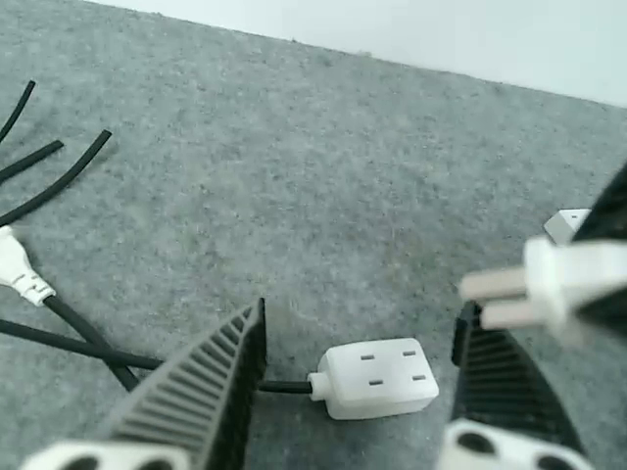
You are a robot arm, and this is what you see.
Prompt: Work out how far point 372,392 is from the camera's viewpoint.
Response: It's 18.8 cm away.

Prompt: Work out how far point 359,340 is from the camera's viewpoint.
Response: It's 22.5 cm away.

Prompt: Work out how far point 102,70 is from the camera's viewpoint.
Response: It's 31.5 cm away.

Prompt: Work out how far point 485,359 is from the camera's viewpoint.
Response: It's 9.3 cm away.

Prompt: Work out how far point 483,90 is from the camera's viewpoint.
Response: It's 47.0 cm away.

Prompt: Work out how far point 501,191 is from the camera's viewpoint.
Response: It's 35.3 cm away.

